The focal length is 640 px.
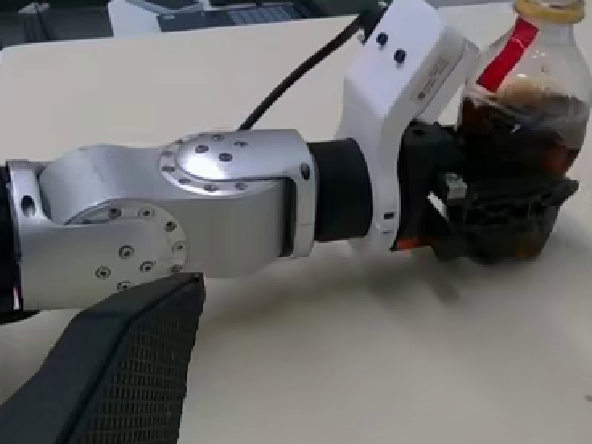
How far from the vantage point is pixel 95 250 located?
0.795 feet

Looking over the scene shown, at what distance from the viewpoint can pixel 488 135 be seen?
0.988 feet

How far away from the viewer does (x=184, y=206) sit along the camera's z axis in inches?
9.83

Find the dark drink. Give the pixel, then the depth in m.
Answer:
(512, 123), 0.297 m

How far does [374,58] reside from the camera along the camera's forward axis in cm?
27.4

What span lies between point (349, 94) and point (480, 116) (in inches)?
2.56

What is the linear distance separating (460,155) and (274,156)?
9.3 cm

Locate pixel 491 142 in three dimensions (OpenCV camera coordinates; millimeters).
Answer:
(94, -38, 301)

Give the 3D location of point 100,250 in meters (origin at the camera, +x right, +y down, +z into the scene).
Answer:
(-0.071, 0.010, 0.243)

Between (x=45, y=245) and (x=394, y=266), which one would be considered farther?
(x=394, y=266)

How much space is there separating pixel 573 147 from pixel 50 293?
24.6 cm

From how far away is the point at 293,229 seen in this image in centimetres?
28.1

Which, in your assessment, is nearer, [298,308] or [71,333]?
[71,333]

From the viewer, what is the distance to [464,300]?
321 millimetres

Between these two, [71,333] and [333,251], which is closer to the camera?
[71,333]

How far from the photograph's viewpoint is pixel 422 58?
0.252 m

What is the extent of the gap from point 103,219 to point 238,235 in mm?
55

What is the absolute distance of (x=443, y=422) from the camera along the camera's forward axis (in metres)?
0.266
